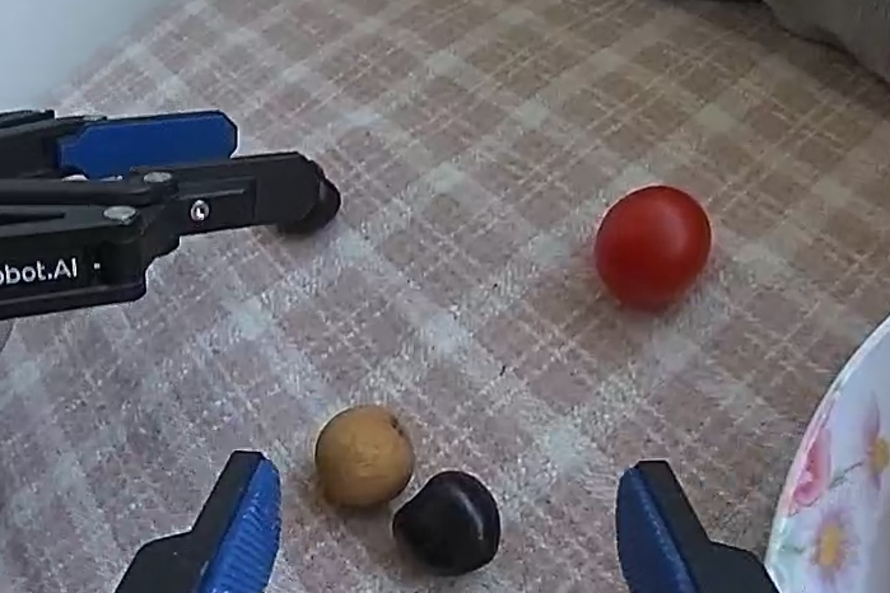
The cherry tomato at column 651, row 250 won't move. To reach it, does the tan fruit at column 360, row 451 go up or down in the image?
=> up
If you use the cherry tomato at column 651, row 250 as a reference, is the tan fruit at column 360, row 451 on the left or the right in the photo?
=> left
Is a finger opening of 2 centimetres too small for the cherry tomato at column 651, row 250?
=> yes
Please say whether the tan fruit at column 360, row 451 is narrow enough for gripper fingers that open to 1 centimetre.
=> no
